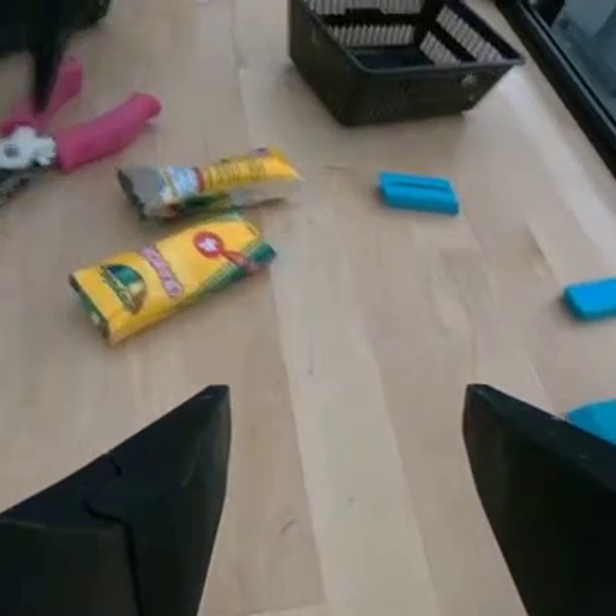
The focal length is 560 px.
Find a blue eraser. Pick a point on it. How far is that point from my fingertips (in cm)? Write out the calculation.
Where the fingertips would meet: pixel (348, 408), depth ≈ 10.9 cm
Blue eraser: pixel (414, 191), depth ≈ 35.2 cm
Ahead = object depth - fingertip depth = 35.2 - 10.9 = 24.3 cm
Right of the fingertips ≈ 6.6 cm
Down from the fingertips ≈ -9.5 cm
Distance = sqrt(ahead^2 + right^2 + down^2) = sqrt(24.3^2 + 6.6^2 + (-9.5)^2) = 26.9 cm
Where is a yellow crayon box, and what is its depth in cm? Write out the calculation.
Position in the image: (136, 289)
Opposite edges: (160, 243), (190, 303)
Size in pixels = sqrt((190 - 160)^2 + (303 - 243)^2) = 67 px
Physical size ≈ 3.1 cm
Distance = focal length * physical size / size in pixels = 560 * 3.1 / 67 = 25.9 cm
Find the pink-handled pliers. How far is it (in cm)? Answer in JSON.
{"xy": [2, 169], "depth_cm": 27.4}
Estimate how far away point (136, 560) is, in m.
0.060
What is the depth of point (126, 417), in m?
0.230
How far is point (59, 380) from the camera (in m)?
0.232
